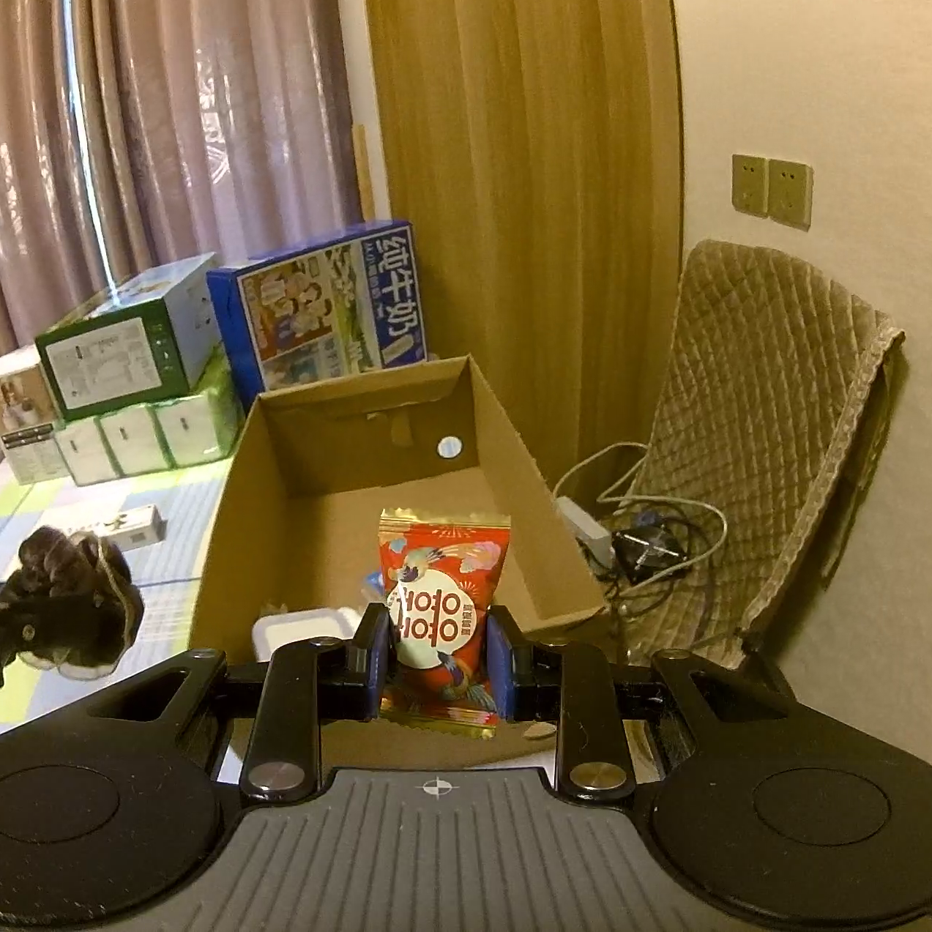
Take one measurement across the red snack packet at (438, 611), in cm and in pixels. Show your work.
Actual size ≈ 5.7 cm
Edges: (431, 725), (445, 516)
Size in the image = sqrt((445 - 431)^2 + (725 - 516)^2) = 209 px
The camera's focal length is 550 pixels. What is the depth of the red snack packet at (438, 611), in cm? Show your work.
Distance from the camera = focal length * actual size / size in the image = 550 * 5.7 / 209 = 15.0 cm
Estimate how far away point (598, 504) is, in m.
1.037
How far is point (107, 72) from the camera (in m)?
1.017
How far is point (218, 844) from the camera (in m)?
0.045
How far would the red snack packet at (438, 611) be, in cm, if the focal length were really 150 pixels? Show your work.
Distance from the camera = focal length * actual size / size in the image = 150 * 5.7 / 209 = 4.1 cm
